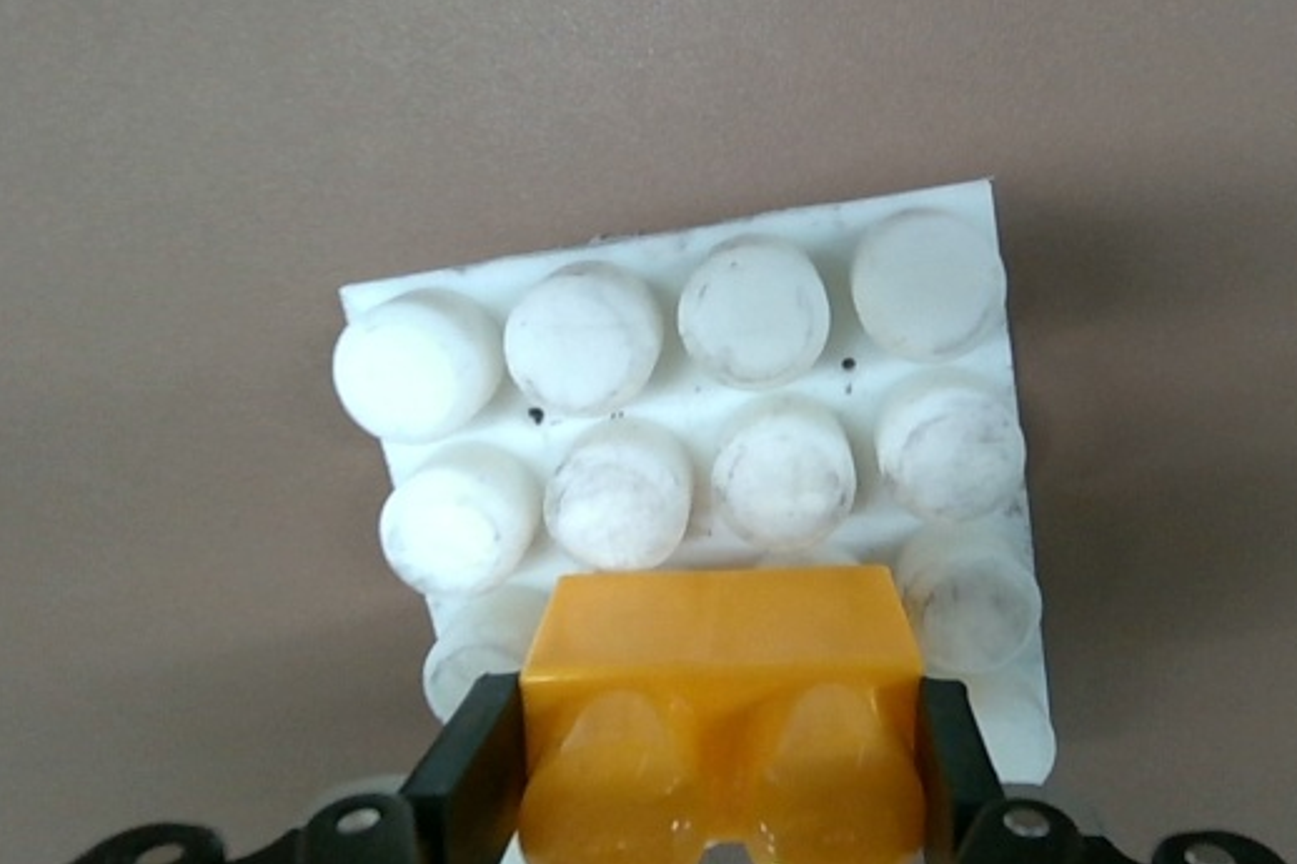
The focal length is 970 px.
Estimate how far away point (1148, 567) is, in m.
0.21
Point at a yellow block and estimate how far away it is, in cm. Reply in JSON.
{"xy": [722, 735], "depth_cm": 14.7}
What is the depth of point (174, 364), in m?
0.20
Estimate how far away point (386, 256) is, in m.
0.19
